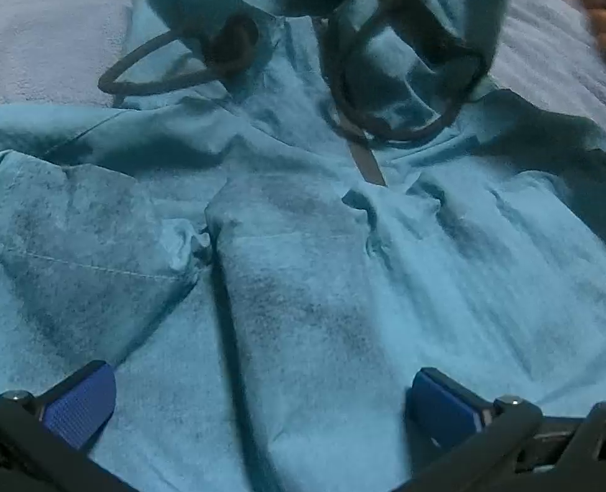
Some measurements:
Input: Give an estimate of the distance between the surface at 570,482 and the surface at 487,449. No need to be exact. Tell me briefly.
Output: Around 0.02m, point to point.
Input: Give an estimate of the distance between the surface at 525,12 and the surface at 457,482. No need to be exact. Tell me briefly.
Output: Around 0.84m, point to point.
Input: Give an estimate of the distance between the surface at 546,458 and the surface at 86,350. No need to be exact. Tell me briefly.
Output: Around 0.14m, point to point.
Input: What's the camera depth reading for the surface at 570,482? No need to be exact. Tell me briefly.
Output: 0.06m, roughly.
